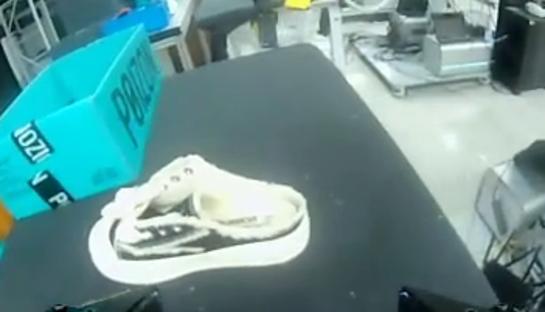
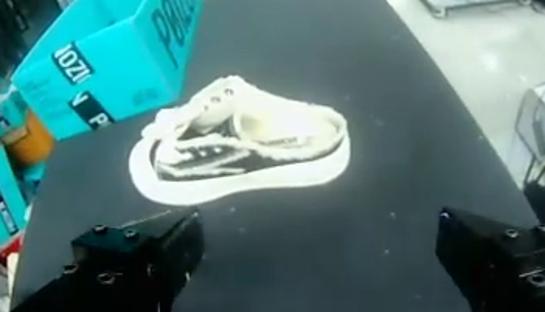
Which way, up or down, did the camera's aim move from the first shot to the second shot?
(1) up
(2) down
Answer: 2
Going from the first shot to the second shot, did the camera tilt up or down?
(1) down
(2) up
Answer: 1
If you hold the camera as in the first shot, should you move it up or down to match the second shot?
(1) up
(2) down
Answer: 2
